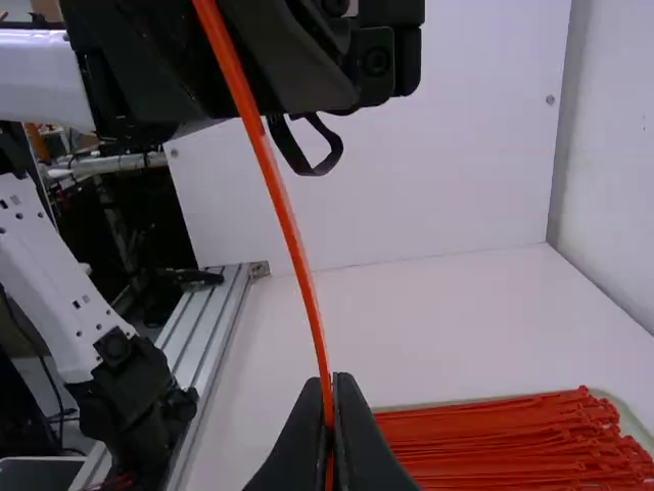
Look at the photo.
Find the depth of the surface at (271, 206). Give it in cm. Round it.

approx. 83 cm

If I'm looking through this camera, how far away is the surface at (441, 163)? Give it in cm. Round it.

approx. 80 cm

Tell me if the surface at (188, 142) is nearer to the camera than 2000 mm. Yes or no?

yes

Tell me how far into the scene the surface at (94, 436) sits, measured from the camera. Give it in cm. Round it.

approx. 40 cm

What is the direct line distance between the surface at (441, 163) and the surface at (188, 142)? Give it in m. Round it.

approx. 0.50 m

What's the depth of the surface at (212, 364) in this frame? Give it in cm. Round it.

approx. 61 cm

